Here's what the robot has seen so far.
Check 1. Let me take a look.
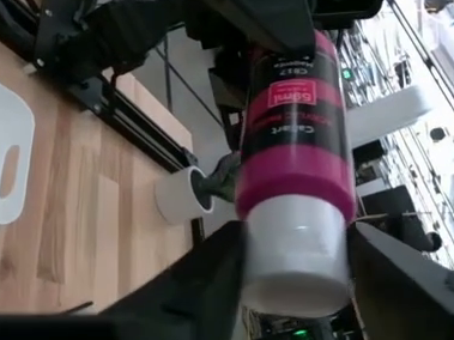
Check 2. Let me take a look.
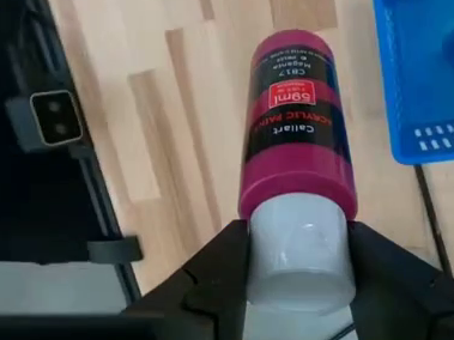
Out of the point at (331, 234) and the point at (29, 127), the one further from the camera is the point at (29, 127).
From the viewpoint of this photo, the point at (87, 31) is 1 foot away.
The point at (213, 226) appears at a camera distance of 1 foot.
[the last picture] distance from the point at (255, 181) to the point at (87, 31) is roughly 1 foot
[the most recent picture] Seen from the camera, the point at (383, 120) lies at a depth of 1 foot.
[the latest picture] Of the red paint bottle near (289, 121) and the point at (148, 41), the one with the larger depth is the point at (148, 41).
